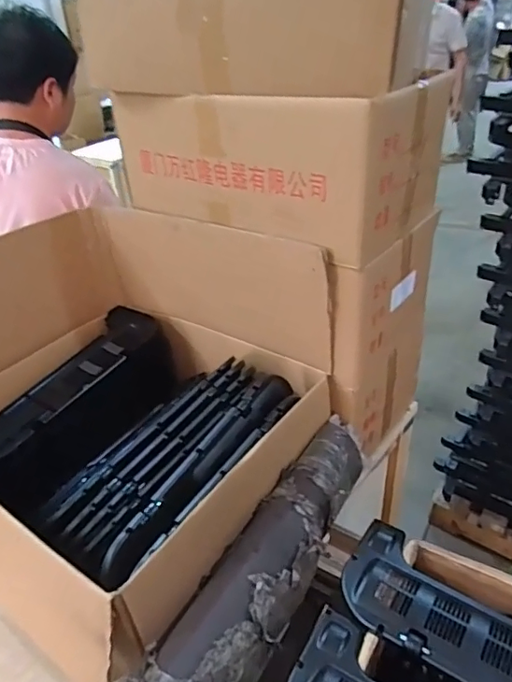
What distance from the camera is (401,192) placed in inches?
35.38

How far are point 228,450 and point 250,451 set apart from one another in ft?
0.138

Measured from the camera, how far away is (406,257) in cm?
97.1

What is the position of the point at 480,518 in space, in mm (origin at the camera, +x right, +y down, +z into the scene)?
(743, 589, 1738)

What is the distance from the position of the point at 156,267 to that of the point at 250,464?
1.767ft

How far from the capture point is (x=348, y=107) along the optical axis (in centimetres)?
73.9

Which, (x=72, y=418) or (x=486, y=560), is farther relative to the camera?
(x=486, y=560)

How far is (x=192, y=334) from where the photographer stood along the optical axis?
1.250m

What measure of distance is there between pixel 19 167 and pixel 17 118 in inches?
4.51

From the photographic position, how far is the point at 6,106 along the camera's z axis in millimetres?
1156

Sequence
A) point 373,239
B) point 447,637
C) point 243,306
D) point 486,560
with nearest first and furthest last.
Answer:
point 447,637
point 373,239
point 243,306
point 486,560

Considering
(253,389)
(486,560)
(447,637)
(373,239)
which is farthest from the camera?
(486,560)

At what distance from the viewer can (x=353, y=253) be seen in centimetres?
84.4

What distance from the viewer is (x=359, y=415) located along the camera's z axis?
3.474 ft

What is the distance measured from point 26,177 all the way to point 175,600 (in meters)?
0.931

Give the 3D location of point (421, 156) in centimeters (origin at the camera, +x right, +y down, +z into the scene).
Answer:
(28.9, -32.1, 91.4)

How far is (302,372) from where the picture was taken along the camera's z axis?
1.054m

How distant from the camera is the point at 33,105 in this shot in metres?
1.168

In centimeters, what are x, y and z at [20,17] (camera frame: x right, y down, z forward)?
(-48.3, -66.3, 107.6)

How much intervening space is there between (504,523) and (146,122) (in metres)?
1.602

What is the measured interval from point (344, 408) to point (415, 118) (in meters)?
0.527

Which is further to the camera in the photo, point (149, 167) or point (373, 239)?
point (149, 167)
